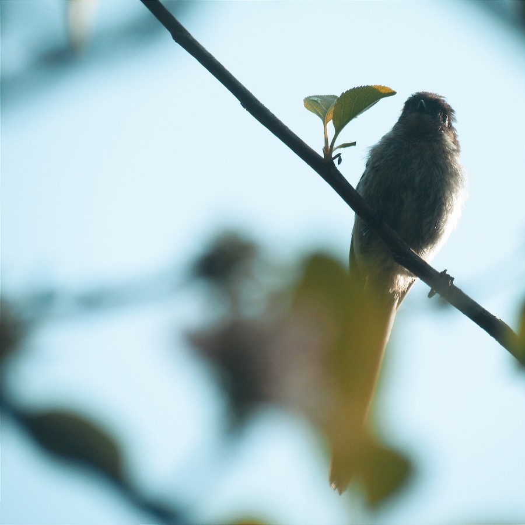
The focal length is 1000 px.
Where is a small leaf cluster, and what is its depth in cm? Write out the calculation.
Location: (343, 111)
Edge pixels: (323, 126), (384, 85)
Size in the image = √((384 - 323)² + (126 - 85)²) = 73 px
Physical size ≈ 3.4 cm
Depth = focal length × physical size / size in the image = 1000 × 3.4 / 73 = 46.6 cm
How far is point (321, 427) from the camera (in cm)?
22.8
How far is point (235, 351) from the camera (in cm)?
21.4
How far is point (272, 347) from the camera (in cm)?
21.4
